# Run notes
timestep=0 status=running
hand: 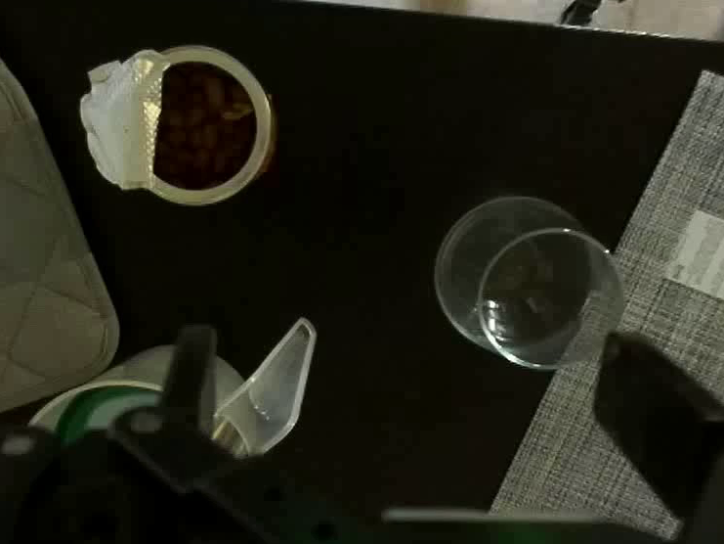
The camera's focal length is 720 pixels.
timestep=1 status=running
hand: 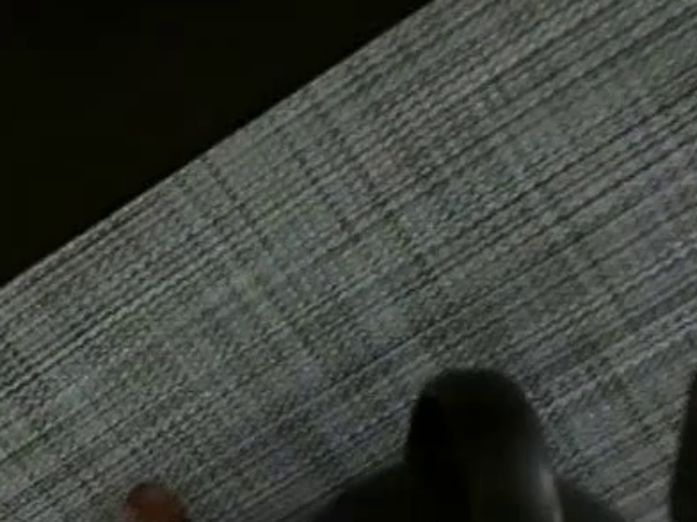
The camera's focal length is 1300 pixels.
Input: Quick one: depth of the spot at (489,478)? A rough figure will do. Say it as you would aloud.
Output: eleven inches
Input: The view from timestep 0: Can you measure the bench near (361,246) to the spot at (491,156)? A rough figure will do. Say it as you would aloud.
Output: four inches
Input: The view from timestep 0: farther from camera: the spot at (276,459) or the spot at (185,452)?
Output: the spot at (276,459)
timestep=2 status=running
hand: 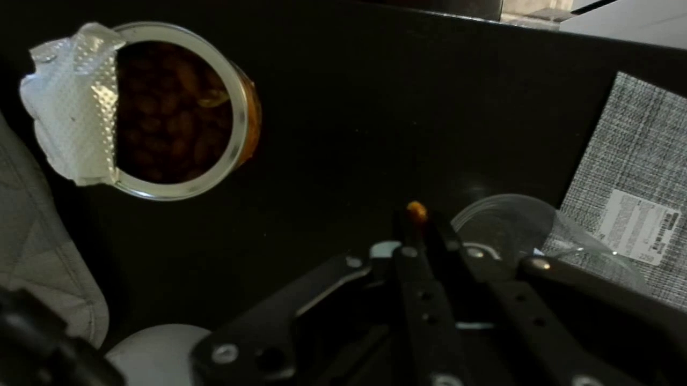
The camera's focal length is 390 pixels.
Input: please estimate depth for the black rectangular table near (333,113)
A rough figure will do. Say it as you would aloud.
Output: ten inches
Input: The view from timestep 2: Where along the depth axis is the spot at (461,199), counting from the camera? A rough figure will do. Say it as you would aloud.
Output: eleven inches
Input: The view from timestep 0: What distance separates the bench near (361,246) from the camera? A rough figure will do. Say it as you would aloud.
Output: eighteen inches
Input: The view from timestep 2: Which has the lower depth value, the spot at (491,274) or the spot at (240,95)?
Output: the spot at (491,274)
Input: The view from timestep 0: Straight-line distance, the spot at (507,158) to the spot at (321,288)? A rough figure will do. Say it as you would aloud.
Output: five inches
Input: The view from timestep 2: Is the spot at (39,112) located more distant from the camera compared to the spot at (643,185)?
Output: no
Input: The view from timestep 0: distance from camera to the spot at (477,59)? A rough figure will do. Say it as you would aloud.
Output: eighteen inches
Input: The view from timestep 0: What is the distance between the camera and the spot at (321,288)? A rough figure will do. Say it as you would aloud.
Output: eighteen inches
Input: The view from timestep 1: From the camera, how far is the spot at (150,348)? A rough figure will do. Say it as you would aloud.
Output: thirteen inches
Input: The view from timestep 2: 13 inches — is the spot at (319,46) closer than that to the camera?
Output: yes
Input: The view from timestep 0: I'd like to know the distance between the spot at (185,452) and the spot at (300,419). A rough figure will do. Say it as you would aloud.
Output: fifteen inches
